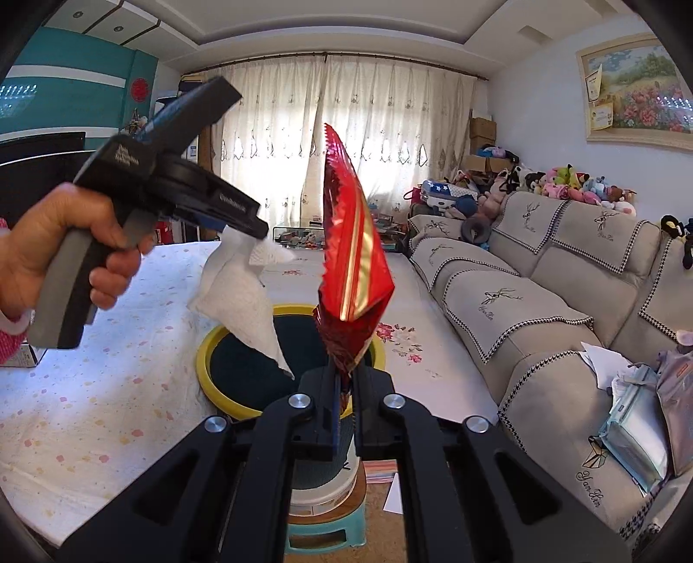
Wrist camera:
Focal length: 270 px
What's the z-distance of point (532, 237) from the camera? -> around 1.360 m
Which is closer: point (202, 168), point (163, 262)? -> point (202, 168)
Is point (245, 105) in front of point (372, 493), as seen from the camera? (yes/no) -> no
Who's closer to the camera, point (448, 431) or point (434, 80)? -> point (448, 431)
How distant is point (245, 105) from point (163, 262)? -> around 2.765 m
